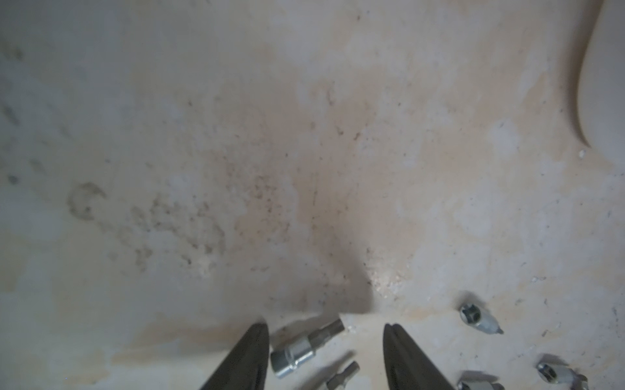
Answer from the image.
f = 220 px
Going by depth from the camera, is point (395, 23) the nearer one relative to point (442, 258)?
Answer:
yep
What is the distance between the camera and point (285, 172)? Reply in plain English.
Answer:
I'd say 7.8 cm.
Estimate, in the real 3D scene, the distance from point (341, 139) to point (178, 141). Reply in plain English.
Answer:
~5.4 cm
